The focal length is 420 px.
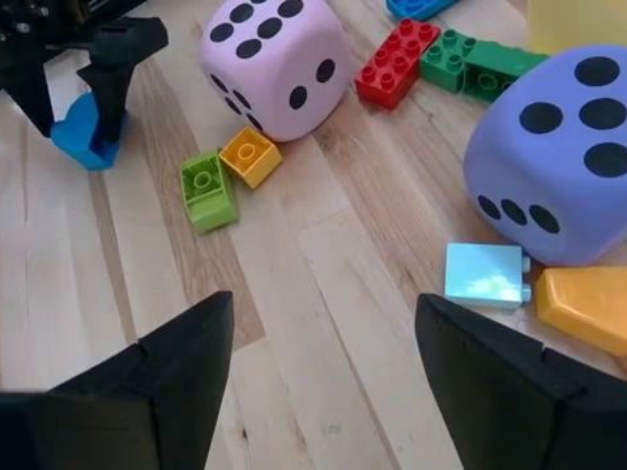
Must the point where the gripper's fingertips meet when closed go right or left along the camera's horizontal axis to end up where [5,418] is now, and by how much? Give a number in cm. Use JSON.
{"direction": "left", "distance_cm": 2.9}

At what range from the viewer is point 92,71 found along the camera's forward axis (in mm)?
304

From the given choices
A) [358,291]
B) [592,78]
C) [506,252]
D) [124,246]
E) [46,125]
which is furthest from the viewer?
[46,125]

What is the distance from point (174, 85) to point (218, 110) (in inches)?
2.53

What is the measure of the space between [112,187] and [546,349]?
0.359 metres

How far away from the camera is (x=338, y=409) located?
0.796 feet

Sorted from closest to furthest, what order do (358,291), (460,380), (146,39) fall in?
(460,380)
(358,291)
(146,39)

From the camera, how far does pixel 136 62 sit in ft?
0.975

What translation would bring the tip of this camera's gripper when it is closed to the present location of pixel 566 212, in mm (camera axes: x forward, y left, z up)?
(79, -104, 29)

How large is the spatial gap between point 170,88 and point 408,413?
33.7 cm

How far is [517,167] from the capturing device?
195 millimetres

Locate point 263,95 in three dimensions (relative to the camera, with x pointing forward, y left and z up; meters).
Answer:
(0.271, 0.032, 0.089)

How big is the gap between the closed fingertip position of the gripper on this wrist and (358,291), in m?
0.161

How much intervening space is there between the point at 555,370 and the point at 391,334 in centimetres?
18.8

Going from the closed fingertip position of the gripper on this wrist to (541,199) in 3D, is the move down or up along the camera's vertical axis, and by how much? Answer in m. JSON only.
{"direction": "up", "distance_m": 0.035}

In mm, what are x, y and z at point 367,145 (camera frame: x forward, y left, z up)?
(308, -38, 64)

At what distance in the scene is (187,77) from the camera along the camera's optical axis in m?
0.389

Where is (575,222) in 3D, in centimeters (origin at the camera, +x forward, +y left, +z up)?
(18.9, -11.3, 0.5)

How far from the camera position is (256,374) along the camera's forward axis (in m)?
0.262

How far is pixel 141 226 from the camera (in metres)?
0.332

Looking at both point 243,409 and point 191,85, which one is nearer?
point 243,409

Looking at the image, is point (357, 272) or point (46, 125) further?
point (46, 125)

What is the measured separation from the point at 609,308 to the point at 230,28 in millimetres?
266

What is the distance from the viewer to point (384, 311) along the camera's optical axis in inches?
10.17

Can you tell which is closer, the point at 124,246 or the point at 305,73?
the point at 305,73

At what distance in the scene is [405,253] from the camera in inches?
10.62

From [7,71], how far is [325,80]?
0.813 ft
